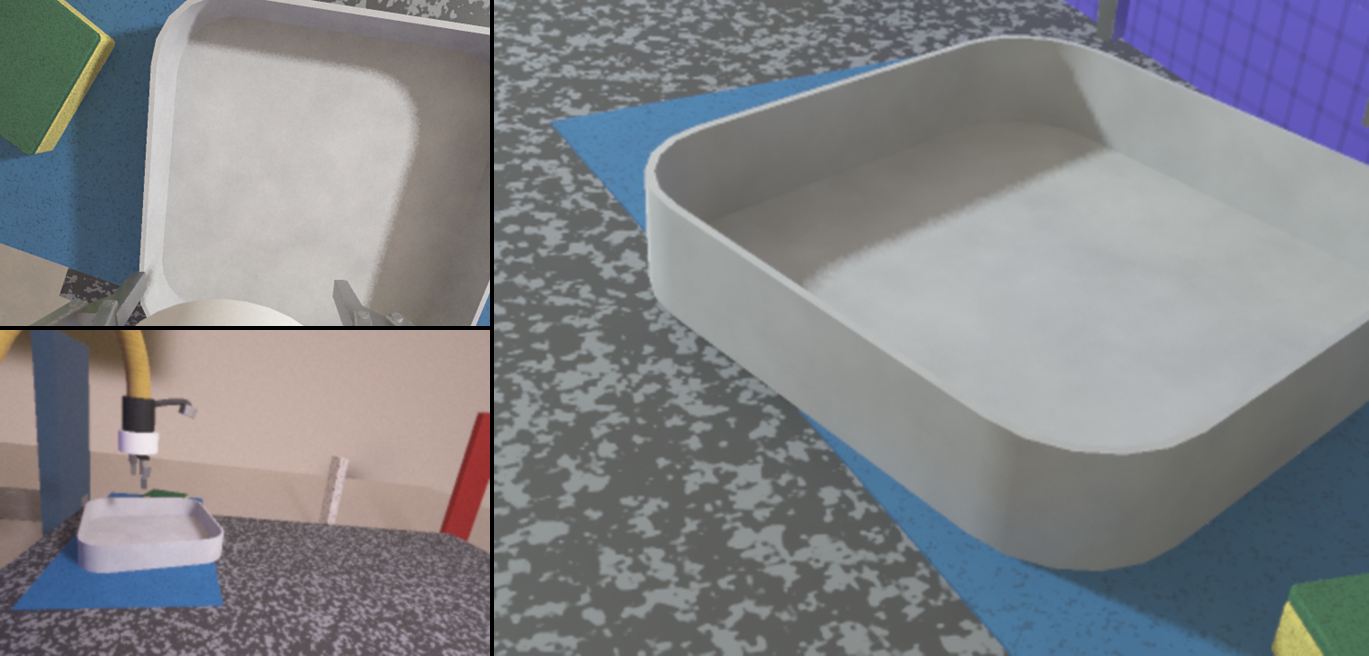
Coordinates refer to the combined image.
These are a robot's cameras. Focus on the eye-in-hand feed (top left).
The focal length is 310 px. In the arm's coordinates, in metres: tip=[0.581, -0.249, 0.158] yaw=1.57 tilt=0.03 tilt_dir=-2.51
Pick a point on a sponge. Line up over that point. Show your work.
Sponge: pixel (31, 64)
Going straight down, the gripper lands at: (250, 217)
Offset right in the picture ≈ -0.164 m
Offset up in the picture ≈ 0.120 m
Picture right, in the arm's axes = (cos(yaw), sin(yaw)) = (cos(1.57), sin(1.57)) = (0.001, 1.000)
Picture up, in the arm's axes = (-sin(yaw), cos(yaw)) = (-1.000, 0.001)
Move = offset right * picture right + offset up * picture up = -0.164 * (0.001, 1.000) + 0.120 * (-1.000, 0.001) = (-0.120, -0.164) m
Goal = tip + move = (0.581, -0.249) + (-0.120, -0.164) = (0.461, -0.413) m
Distance to move = sqrt((-0.120)^2 + (-0.164)^2) = 0.203 m
Lined up before the move (within 0.02 m)? 0.203 >= 0.02, so no
